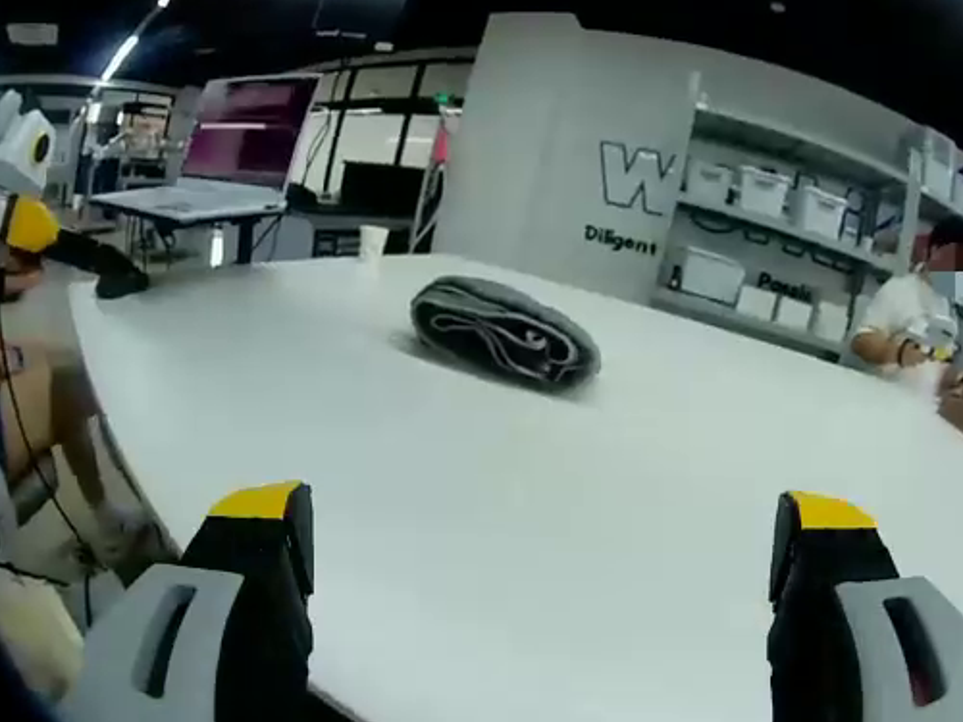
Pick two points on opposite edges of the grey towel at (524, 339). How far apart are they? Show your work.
Physical size ≈ 22.3 cm
Opposite edges: (414, 296), (597, 368)
Size in the image = √((597 − 414)² + (368 − 296)²) = 197 px
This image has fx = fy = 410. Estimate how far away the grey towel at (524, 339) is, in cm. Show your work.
Depth = focal length × physical size ÷ size in the image = 410 × 22.3 ÷ 197 = 46.4 cm
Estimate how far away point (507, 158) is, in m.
2.86
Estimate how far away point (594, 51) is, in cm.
264.2
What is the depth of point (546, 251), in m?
2.98
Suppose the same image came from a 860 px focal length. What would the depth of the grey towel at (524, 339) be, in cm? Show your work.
Depth = focal length × physical size ÷ size in the image = 860 × 22.3 ÷ 197 = 97.4 cm
